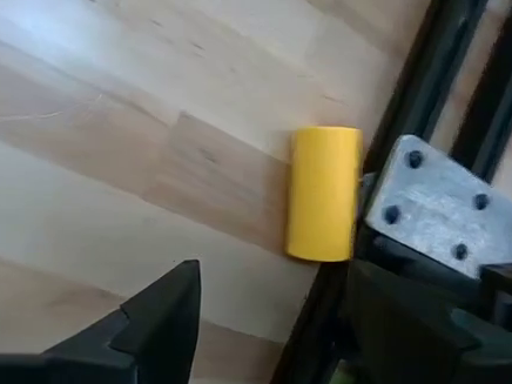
| the yellow block physical width | 0.032 m |
| depth to the yellow block | 0.173 m |
| the yellow block end-to-end length | 0.061 m |
